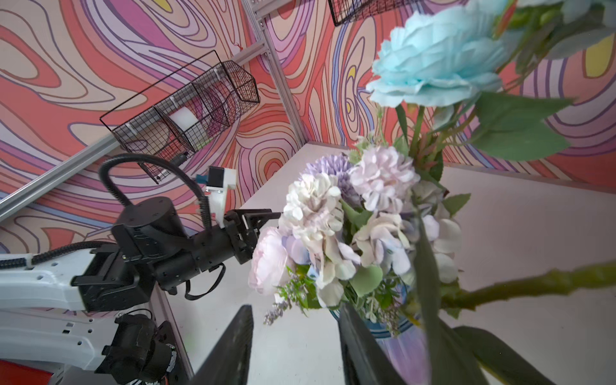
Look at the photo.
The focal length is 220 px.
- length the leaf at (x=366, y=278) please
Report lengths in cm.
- 2.3cm
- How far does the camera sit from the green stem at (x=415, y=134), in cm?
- 16.1cm
